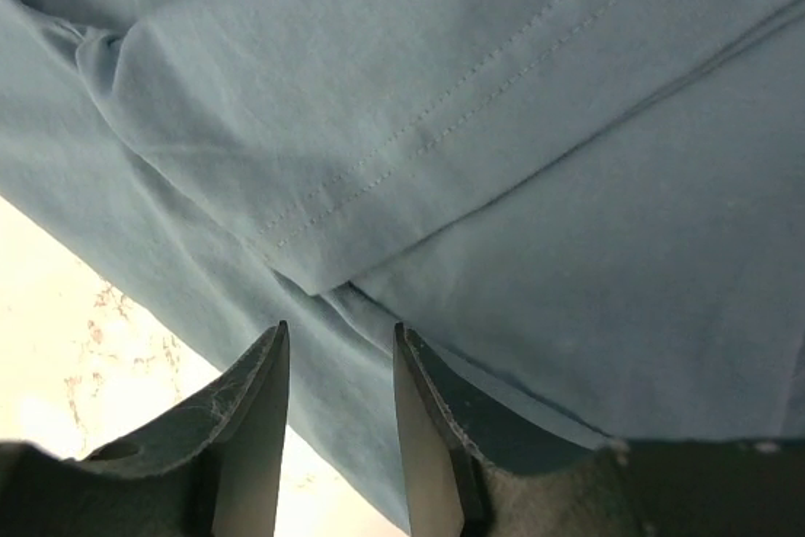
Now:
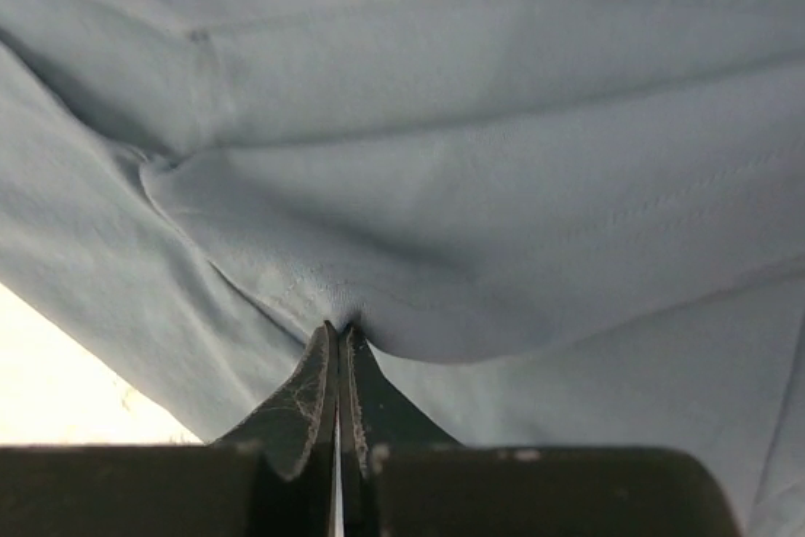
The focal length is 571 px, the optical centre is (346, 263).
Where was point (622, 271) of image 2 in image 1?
[598, 56]
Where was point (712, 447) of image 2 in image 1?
[740, 294]
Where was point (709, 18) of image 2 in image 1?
out of view
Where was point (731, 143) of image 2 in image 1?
out of view
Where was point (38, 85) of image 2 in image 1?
out of view
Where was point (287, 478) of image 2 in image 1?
on the gripper
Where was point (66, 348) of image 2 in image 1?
[67, 259]
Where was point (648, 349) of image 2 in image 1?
[644, 166]
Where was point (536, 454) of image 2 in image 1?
on the gripper
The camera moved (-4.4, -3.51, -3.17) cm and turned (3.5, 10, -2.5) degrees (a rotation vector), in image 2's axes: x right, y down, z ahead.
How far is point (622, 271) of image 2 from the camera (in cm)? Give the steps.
In image 1: (598, 56)
Lens distortion: small
Corrected for the turn = (598, 56) rotated by (-3.5, -10, 2.5) degrees = (490, 114)
Shift in y = 114 - 271 = -157 px
Pixels from centre = 114 - 263 = -149 px
Depth = (focal length * move down - pixels from centre * move ahead) / shift = (571 * (-3.51) - (-149) * (-3.17)) / (-157) = (-2004.21 - 472.33) / (-157) = -2476.54 / (-157) = 15.8 cm
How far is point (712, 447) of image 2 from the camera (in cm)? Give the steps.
In image 1: (740, 294)
Lens distortion: small
Corrected for the turn = (740, 294) rotated by (-3.5, -10, 2.5) degrees = (607, 338)
Shift in y = 338 - 447 = -109 px
Pixels from centre = 338 - 263 = 75 px
Depth = (focal length * move down - pixels from centre * move ahead) / shift = (571 * (-3.51) - 75 * (-3.17)) / (-109) = (-2004.21 - (-237.75)) / (-109) = -1766.46 / (-109) = 16.2 cm
